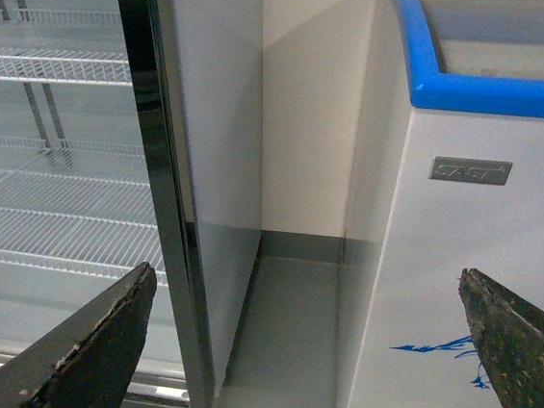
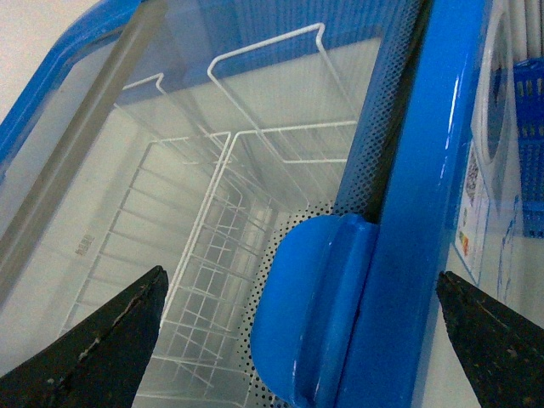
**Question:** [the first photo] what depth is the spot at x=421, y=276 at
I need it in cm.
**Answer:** About 42.4cm

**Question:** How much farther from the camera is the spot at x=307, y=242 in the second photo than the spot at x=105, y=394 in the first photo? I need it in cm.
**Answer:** 6.4cm

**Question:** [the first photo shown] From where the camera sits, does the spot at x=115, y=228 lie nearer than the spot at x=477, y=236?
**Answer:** No

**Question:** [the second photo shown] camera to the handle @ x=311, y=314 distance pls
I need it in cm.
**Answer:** About 12.3cm

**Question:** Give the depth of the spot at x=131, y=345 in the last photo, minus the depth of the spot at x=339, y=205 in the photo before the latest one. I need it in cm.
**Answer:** -87.2cm

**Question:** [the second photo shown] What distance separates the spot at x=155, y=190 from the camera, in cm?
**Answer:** About 54.9cm

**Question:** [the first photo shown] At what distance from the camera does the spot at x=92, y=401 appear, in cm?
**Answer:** About 7.4cm

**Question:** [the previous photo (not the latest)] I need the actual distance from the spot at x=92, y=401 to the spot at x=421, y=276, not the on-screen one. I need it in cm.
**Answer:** About 40.6cm

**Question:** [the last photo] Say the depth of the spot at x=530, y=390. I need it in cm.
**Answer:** About 6.9cm

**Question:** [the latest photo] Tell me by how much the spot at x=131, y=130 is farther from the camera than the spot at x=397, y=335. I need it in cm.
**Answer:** About 39.2cm

